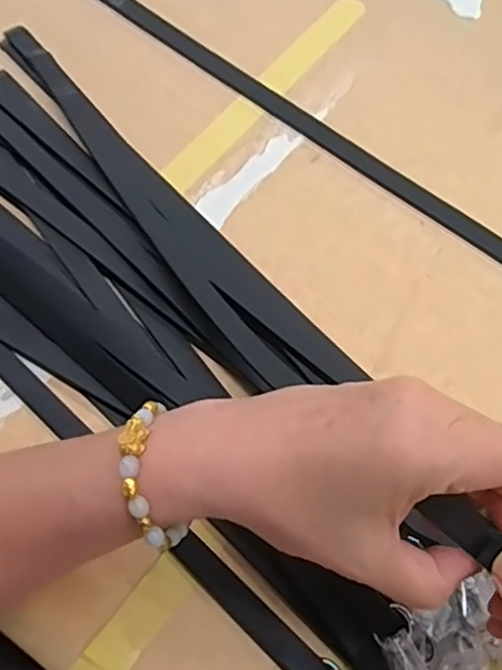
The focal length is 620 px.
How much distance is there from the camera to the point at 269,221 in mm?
434

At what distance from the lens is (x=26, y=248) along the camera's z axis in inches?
16.88

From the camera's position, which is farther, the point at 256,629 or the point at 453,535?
the point at 256,629

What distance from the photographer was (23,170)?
0.458 metres

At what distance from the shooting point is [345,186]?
0.441 metres

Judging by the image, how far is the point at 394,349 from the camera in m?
0.387

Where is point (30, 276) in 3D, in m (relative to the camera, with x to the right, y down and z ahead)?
(-0.135, -0.033, 0.417)

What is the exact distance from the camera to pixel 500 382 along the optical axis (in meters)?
0.373

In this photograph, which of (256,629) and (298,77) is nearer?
(256,629)

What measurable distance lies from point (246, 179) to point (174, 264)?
3.62 inches

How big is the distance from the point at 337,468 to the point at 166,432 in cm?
7.7

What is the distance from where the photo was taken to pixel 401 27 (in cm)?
50.7

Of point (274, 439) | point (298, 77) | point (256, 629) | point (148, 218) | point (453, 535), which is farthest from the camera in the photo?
point (298, 77)

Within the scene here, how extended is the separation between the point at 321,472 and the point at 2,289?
27.6 centimetres

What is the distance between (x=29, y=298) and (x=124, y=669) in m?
0.228

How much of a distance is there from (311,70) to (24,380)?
0.991ft

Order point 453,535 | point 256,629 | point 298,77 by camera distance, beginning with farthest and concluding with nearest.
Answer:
point 298,77 > point 256,629 > point 453,535

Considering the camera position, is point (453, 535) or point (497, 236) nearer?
point (453, 535)

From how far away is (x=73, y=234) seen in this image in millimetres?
428

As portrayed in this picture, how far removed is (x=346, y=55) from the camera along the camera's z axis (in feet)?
1.626

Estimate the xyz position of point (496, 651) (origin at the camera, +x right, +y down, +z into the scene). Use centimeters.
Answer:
(12.8, 16.4, 29.3)

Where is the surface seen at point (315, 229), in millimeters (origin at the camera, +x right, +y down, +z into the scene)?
(46, -68, 429)

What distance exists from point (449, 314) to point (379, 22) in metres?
0.253
